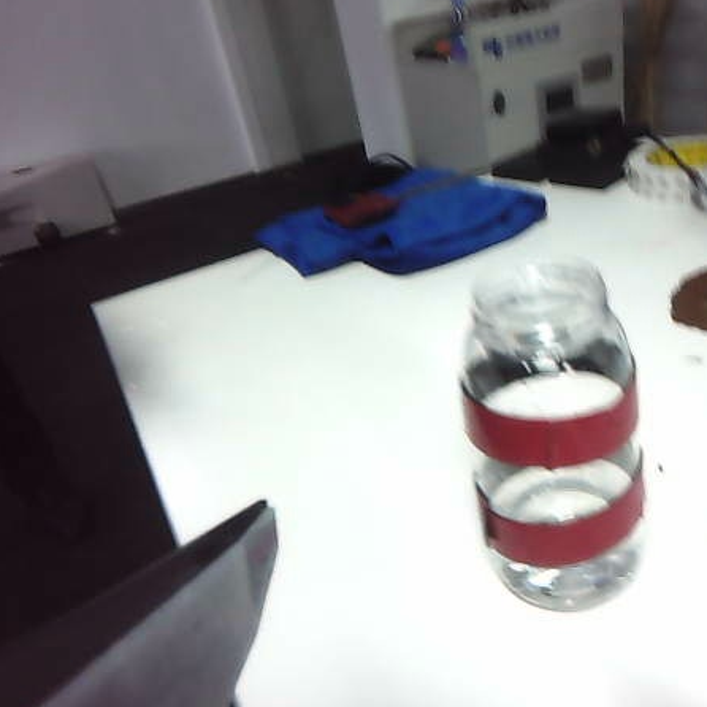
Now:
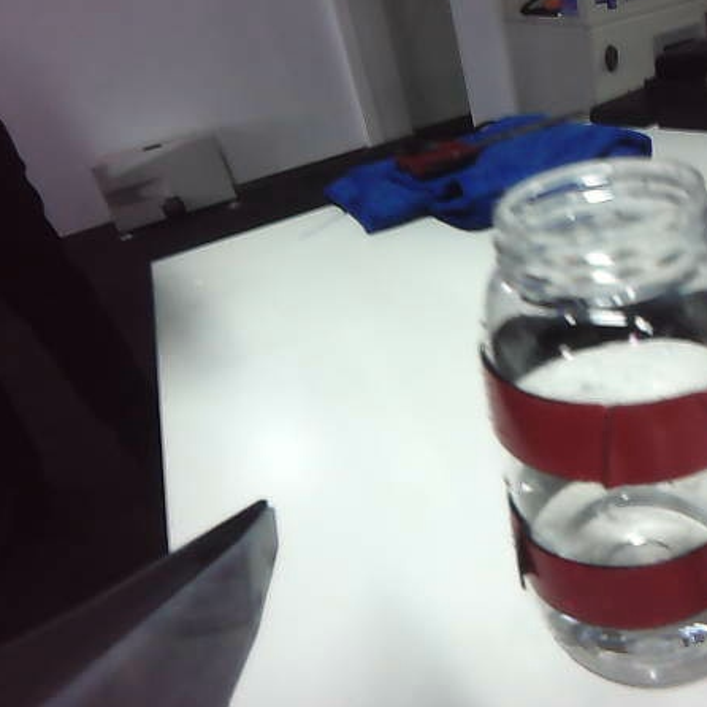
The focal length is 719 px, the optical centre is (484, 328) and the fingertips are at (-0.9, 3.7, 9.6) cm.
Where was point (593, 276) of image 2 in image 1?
[534, 334]
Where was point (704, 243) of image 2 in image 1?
[602, 312]
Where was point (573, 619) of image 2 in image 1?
[520, 564]
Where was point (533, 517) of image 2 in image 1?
[493, 496]
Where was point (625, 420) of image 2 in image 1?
[559, 428]
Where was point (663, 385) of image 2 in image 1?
[582, 405]
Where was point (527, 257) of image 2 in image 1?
[489, 319]
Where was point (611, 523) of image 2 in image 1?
[545, 499]
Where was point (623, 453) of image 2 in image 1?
[559, 450]
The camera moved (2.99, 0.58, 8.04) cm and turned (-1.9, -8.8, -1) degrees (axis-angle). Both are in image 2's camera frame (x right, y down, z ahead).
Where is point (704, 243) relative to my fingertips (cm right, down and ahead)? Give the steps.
In image 1: (602, 312)
Lens distortion: small
Without the rotation = (602, 312) rotated by (1.9, 8.8, 1) degrees = (720, 290)
Disparity in y = 290 - 243 = 47 px
Pixels from centre = 290 - 328 = -38 px
Depth = (focal length * move down - pixels from centre * move ahead) / disparity = (719 * 0.58 - (-38) * 8.04) / 47 = (417.02 - (-305.52)) / 47 = 722.54 / 47 = 15.4 cm
Right of the camera = (x - centre x) * depth / focal length = (704 - 484) * 15.4 / 719 = 4.7 cm
Down from the camera = (y - centre y) * depth / focal length = (243 - 328) * 15.4 / 719 = -1.8 cm
From the fingertips = (right, down, depth) - fingertips = (4.7, -1.8, 15.4) - (-0.9, 3.7, 9.6) = (5.6, -5.5, 5.8) cm
Between the fingers? no
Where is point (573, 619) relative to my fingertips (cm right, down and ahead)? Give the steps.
In image 1: (520, 564)
Lens distortion: small
Without the rotation = (520, 564) rotated by (1.9, 8.8, 1) degrees = (627, 544)
Disparity in y = 544 - 619 = -75 px
Pixels from centre = 544 - 328 = 216 px
Depth = (focal length * move down - pixels from centre * move ahead) / disparity = (719 * 0.58 - 216 * 8.04) / (-75) = (417.02 - 1736.64) / (-75) = -1319.62 / (-75) = 17.6 cm
Right of the camera = (x - centre x) * depth / focal length = (573 - 484) * 17.6 / 719 = 2.2 cm
Down from the camera = (y - centre y) * depth / focal length = (619 - 328) * 17.6 / 719 = 7.1 cm
From the fingertips = (right, down, depth) - fingertips = (2.2, 7.1, 17.6) - (-0.9, 3.7, 9.6) = (3.1, 3.4, 8.0) cm
Between the fingers? no
